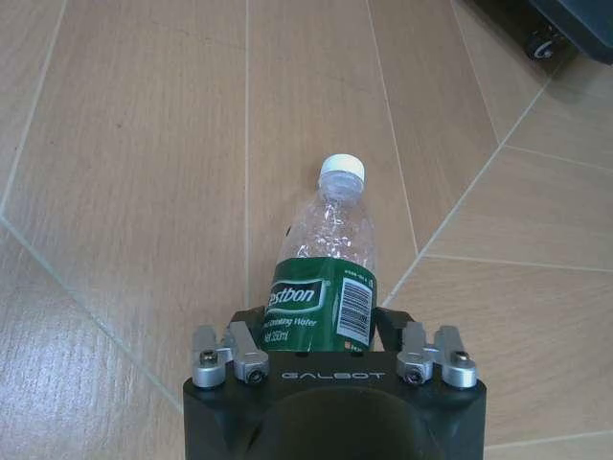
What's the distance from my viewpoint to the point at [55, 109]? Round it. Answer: 0.25 metres.
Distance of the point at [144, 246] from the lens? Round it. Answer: 0.23 metres.
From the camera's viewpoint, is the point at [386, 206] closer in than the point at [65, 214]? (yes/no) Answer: No.
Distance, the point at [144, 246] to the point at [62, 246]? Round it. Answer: 0.04 metres.
